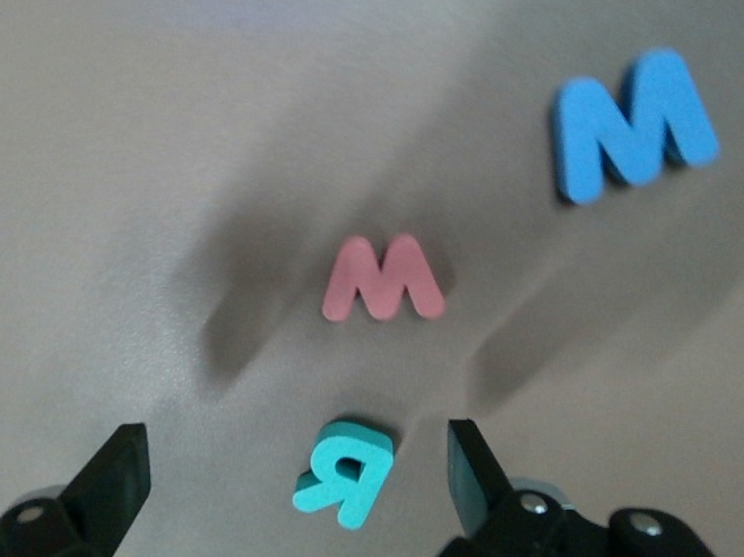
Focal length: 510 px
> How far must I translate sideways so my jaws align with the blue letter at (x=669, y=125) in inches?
3.9 inches to the right
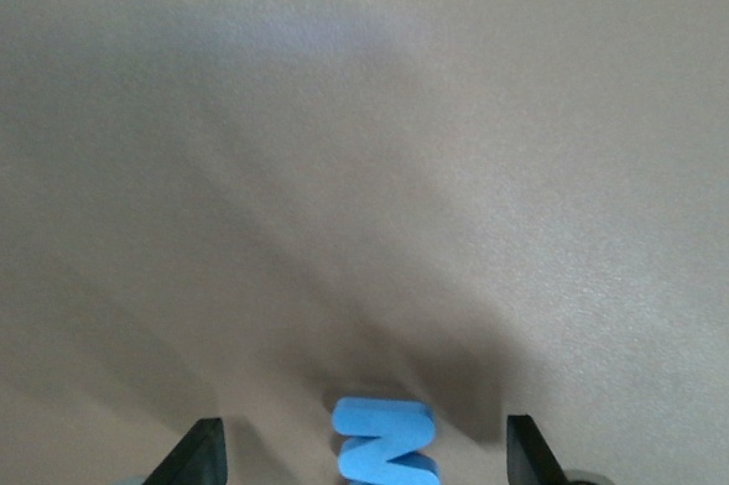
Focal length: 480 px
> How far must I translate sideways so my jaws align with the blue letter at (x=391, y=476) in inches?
0.3 inches to the right
